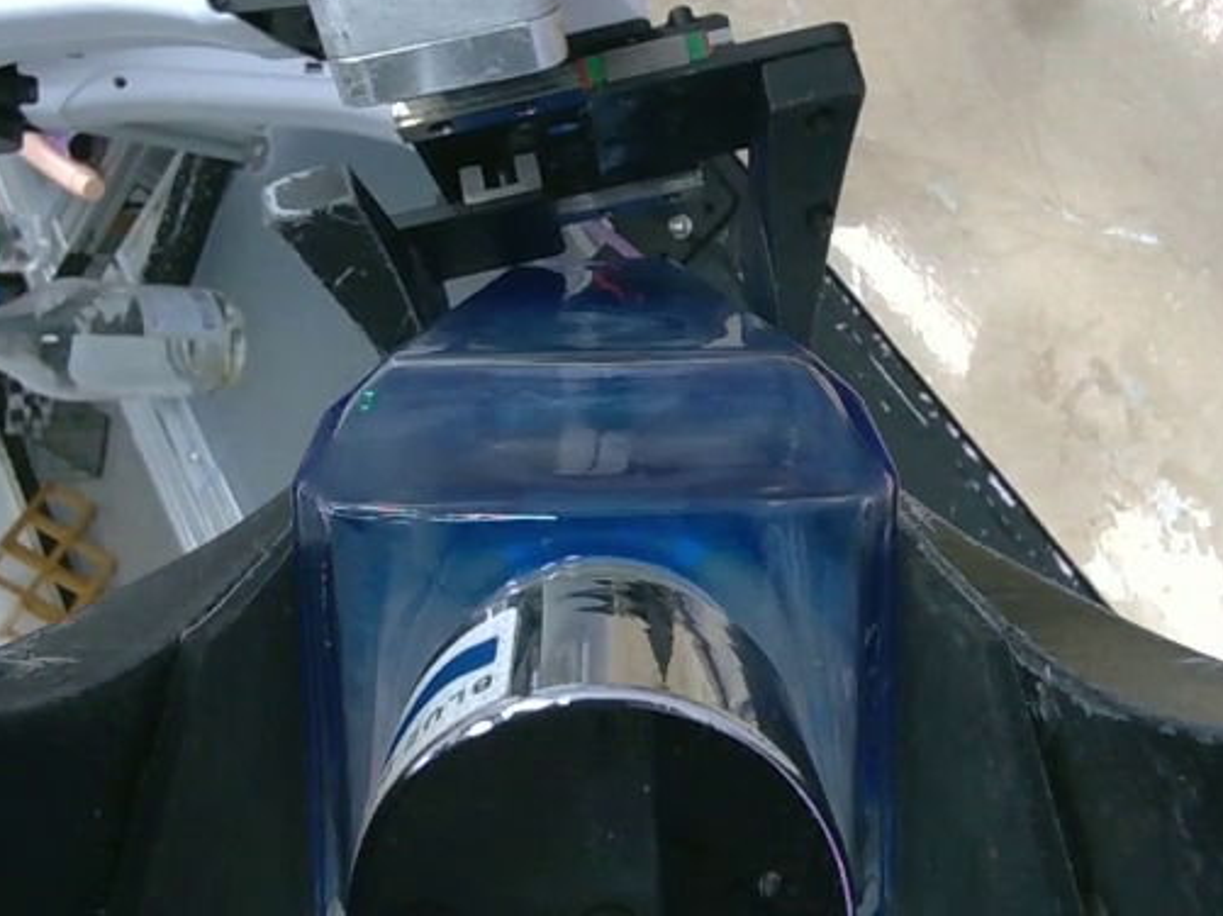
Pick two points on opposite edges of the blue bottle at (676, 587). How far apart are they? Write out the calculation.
Real size ≈ 6.5 cm
Opposite edges: (306, 589), (890, 586)
Apparent size = √((890 - 306)² + (589 - 586)²) = 584 px
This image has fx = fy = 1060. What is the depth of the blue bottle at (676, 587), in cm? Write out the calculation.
Distance = focal length × real size / apparent size = 1060 × 6.5 / 584 = 11.8 cm
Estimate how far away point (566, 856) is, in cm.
9.5
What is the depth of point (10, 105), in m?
0.463
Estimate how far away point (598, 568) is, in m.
0.112
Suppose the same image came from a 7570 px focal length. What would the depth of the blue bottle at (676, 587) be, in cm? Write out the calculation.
Distance = focal length × real size / apparent size = 7570 × 6.5 / 584 = 84.3 cm
